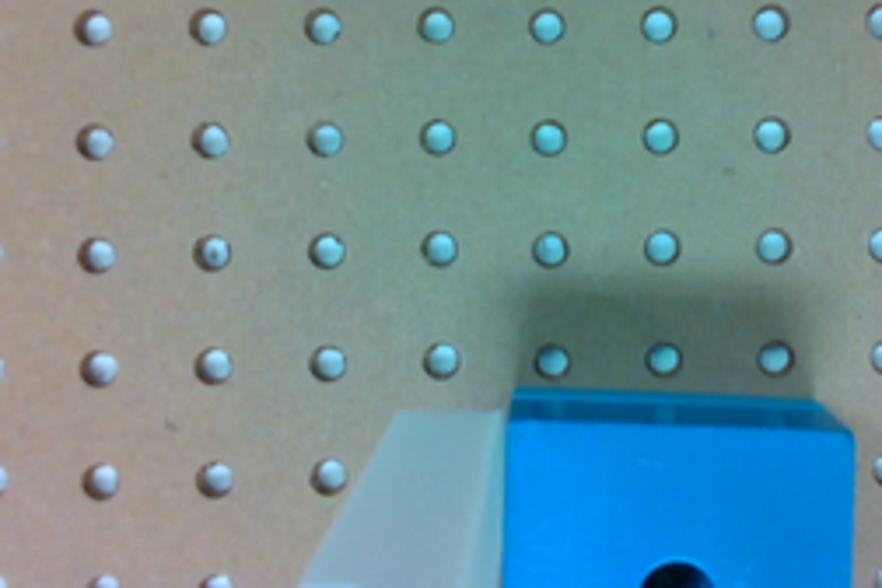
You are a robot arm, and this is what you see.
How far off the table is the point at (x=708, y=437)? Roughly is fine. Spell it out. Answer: Thirty-one millimetres.
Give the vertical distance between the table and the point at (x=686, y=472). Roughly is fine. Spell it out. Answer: Thirty-one millimetres.
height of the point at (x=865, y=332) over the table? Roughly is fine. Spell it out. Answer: Zero millimetres.
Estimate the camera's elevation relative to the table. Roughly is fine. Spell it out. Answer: Two hundred forty-two millimetres.
